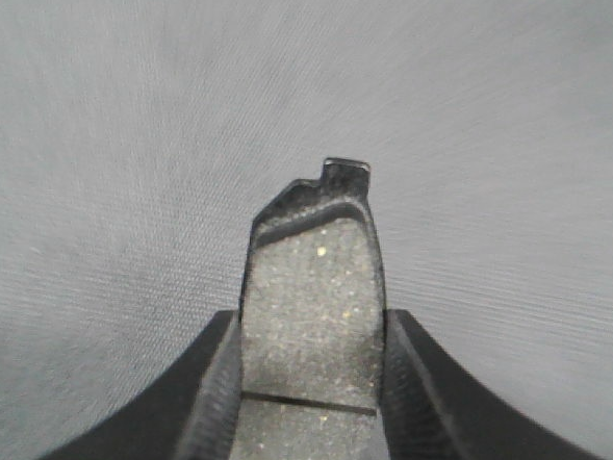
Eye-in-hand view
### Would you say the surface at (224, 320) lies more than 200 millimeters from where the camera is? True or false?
False

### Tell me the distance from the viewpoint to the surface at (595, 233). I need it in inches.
About 9.9 inches

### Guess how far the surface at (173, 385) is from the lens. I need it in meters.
About 0.086 meters

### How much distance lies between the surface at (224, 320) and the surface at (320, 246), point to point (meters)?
About 0.027 meters

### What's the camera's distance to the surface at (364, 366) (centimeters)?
About 11.6 centimeters

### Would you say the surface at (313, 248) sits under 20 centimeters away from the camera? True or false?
True

